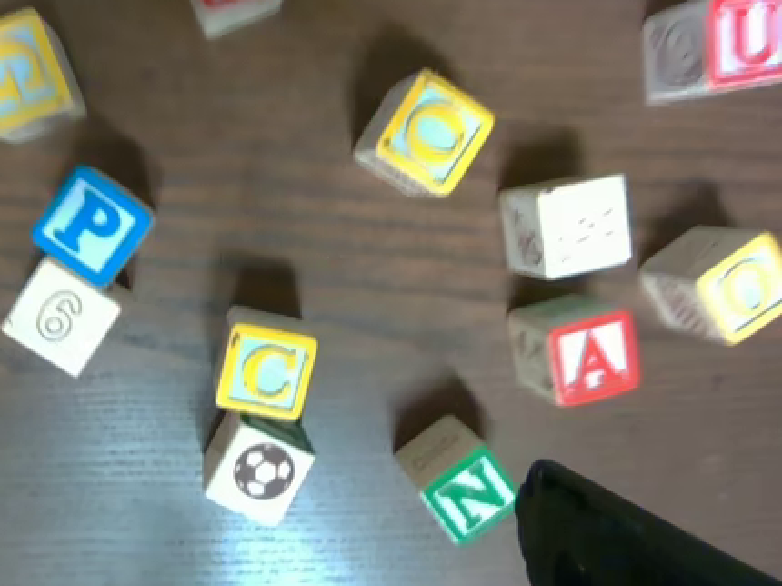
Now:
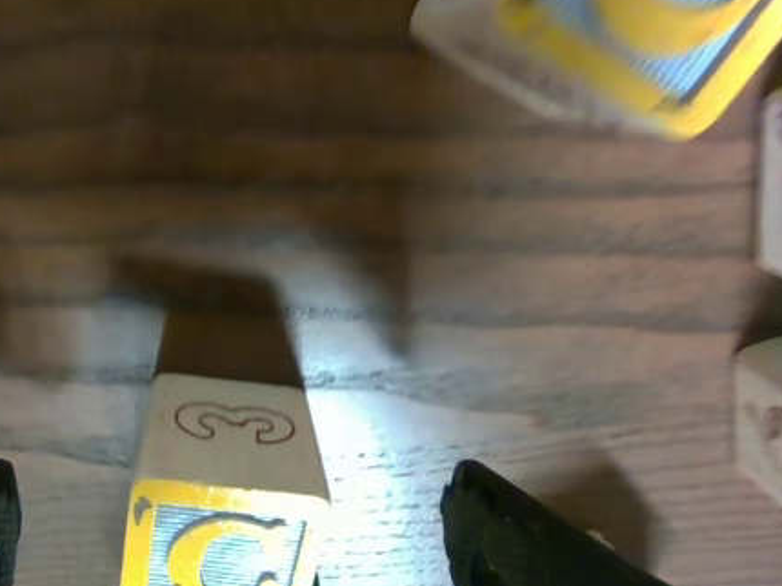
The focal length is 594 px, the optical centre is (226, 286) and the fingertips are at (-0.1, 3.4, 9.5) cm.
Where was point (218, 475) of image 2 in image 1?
[269, 328]
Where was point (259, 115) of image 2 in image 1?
[289, 186]
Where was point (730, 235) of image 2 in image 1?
[495, 254]
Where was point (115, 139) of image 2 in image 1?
[226, 193]
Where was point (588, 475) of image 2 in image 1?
[446, 381]
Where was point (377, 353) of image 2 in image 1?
[339, 305]
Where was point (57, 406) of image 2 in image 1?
[177, 324]
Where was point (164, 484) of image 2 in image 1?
[246, 327]
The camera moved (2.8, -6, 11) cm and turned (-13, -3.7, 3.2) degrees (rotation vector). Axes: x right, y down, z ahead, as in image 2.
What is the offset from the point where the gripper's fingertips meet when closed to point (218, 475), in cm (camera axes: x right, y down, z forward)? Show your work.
In image 1: (269, 328)
Lens distortion: small
With the camera's turn undone = (269, 328) rotated by (13, 3.7, -3.2) degrees = (307, 189)
Disparity in y = 189 − 475 = -286 px
Pixels from centre = 189 − 286 = -97 px
Depth = (focal length × move down − pixels from centre × move ahead) / disparity = (594 × (-6) − (-97) × 11) / (-286) = (-3564 − (-1067)) / (-286) = -2497 / (-286) = 8.7 cm
Right of the camera = (x − centre x) × depth / focal length = (218 − 226) × 8.7 / 594 = -0.1 cm
Down from the camera = (y − centre y) × depth / focal length = (475 − 286) × 8.7 / 594 = 2.8 cm
Offset = (right, down, depth) − fingertips = (-0.1, 2.8, 8.7) − (-0.1, 3.4, 9.5) = (0.0, -0.6, -0.8) cm
Between the fingers? yes
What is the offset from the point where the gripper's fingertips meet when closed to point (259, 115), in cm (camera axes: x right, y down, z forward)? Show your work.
In image 1: (289, 186)
Lens distortion: small
With the camera's turn undone = (289, 186) rotated by (13, 3.7, -3.2) degrees = (324, 33)
Disparity in y = 33 − 115 = -82 px
Pixels from centre = 33 − 286 = -253 px
Depth = (focal length × move down − pixels from centre × move ahead) / disparity = (594 × (-6) − (-253) × 11) / (-82) = (-3564 − (-2783)) / (-82) = -781 / (-82) = 9.5 cm
Right of the camera = (x − centre x) × depth / focal length = (259 − 226) × 9.5 / 594 = 0.5 cm
Down from the camera = (y − centre y) × depth / focal length = (115 − 286) × 9.5 / 594 = -2.7 cm
Offset = (right, down, depth) − fingertips = (0.5, -2.7, 9.5) − (-0.1, 3.4, 9.5) = (0.6, -6.1, 0.0) cm
Between the fingers? no
